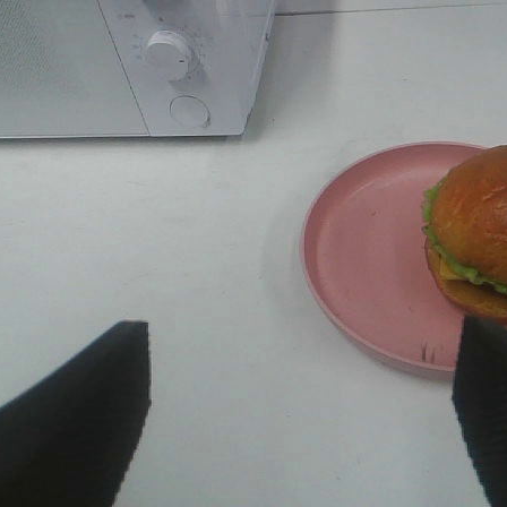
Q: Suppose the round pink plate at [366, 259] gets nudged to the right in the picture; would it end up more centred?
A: no
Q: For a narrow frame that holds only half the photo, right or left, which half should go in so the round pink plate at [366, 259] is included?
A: right
